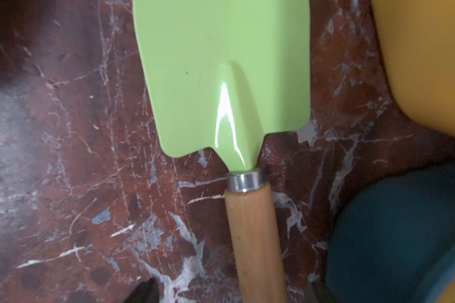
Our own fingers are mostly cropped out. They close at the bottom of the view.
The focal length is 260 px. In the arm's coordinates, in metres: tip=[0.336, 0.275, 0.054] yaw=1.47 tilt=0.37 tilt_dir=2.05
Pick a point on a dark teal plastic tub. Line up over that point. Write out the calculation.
Dark teal plastic tub: at (417, 226)
Spot straight below the gripper: (205, 225)
Gap right in the image ≈ 0.083 m
Gap up in the image ≈ 0.013 m
Image right, in the arm's axes = (cos(yaw), sin(yaw)) = (cos(1.47), sin(1.47)) = (0.101, 0.995)
Image up, in the arm's axes = (-sin(yaw), cos(yaw)) = (-0.995, 0.101)
Move = gap right × image right + gap up × image up = 0.083 × (0.101, 0.995) + 0.013 × (-0.995, 0.101) = (-0.005, 0.084) m
Target = tip + move = (0.336, 0.275) + (-0.005, 0.084) = (0.331, 0.359) m
Distance to move = √((-0.005)² + 0.084²) = 0.084 m
Lined up already (within 0.02 m)? 0.084 ≥ 0.02, so no
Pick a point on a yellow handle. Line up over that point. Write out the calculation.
Yellow handle: at (252, 218)
Spot straight below the gripper: (205, 225)
Gap right in the image ≈ 0.017 m
Gap up in the image ≈ 0.015 m
Image right, in the arm's axes = (cos(yaw), sin(yaw)) = (cos(1.47), sin(1.47)) = (0.101, 0.995)
Image up, in the arm's axes = (-sin(yaw), cos(yaw)) = (-0.995, 0.101)
Move = gap right × image right + gap up × image up = 0.017 × (0.101, 0.995) + 0.015 × (-0.995, 0.101) = (-0.013, 0.018) m
Target = tip + move = (0.336, 0.275) + (-0.013, 0.018) = (0.323, 0.293) m
Distance to move = √((-0.013)² + 0.018²) = 0.022 m
Lined up already (within 0.02 m)? 0.022 ≥ 0.02, so no
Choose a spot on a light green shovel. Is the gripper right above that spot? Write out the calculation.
Light green shovel: at (221, 4)
Spot straight below the gripper: (205, 225)
Gap right in the image ≈ 0.006 m
Gap up in the image ≈ 0.098 m
Image right, in the arm's axes = (cos(yaw), sin(yaw)) = (cos(1.47), sin(1.47)) = (0.101, 0.995)
Image up, in the arm's axes = (-sin(yaw), cos(yaw)) = (-0.995, 0.101)
Move = gap right × image right + gap up × image up = 0.006 × (0.101, 0.995) + 0.098 × (-0.995, 0.101) = (-0.097, 0.016) m
Target = tip + move = (0.336, 0.275) + (-0.097, 0.016) = (0.239, 0.291) m
Distance to move = √((-0.097)² + 0.016²) = 0.098 m
Lined up (within 0.02 m)? 0.098 ≥ 0.02, so no
